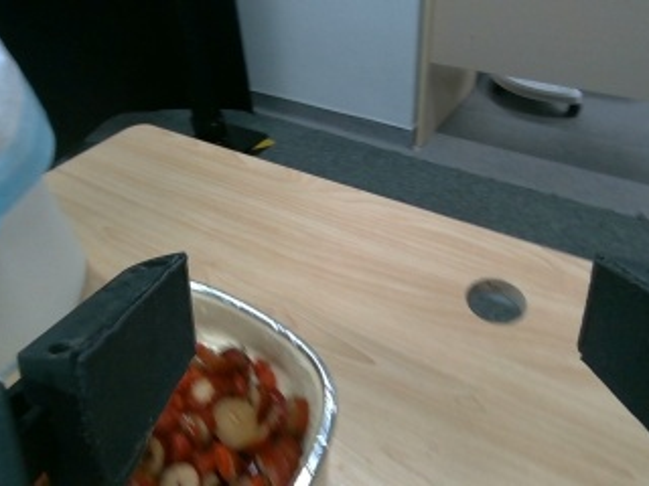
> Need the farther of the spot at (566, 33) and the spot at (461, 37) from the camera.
Looks like the spot at (461, 37).
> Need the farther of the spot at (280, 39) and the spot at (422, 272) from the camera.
Looks like the spot at (280, 39).
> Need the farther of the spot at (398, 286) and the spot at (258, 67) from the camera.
Looks like the spot at (258, 67).
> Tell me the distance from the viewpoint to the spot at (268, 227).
Maybe 46 centimeters.
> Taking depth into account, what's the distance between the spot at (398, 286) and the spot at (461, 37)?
Around 122 centimeters, point to point.
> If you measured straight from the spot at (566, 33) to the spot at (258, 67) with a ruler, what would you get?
~116 centimeters
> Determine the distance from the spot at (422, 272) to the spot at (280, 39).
Roughly 154 centimeters.
